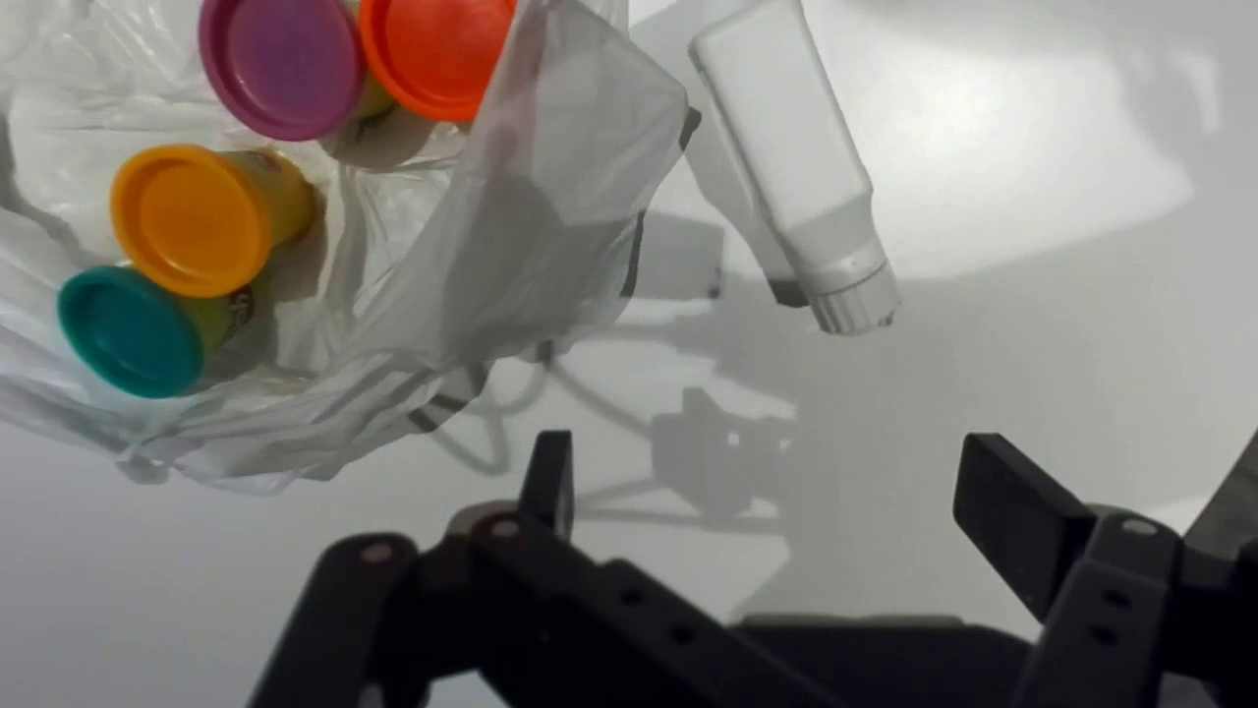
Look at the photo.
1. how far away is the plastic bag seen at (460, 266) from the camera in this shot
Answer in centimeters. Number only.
21.9
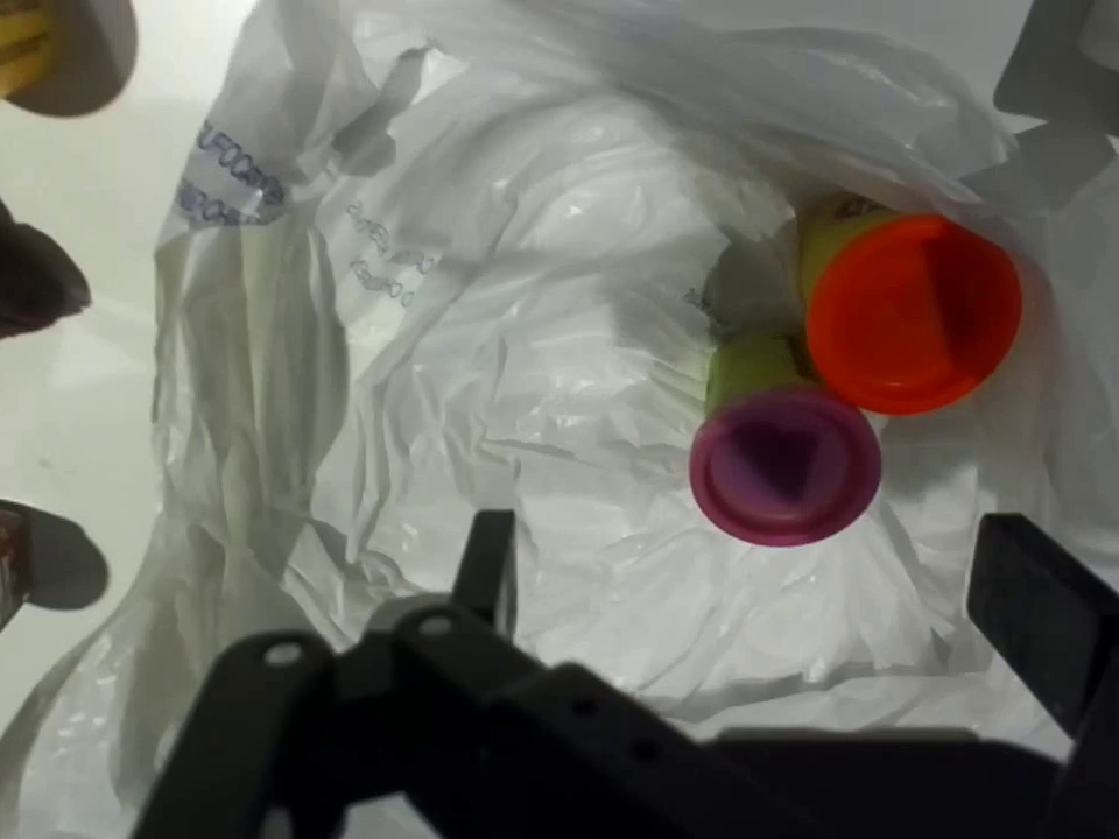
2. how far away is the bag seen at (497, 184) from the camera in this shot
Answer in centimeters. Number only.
23.8
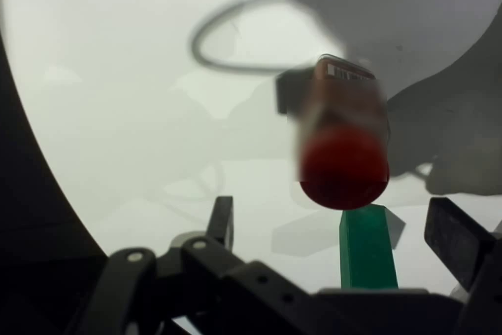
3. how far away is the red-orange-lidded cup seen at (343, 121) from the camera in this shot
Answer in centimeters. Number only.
18.2
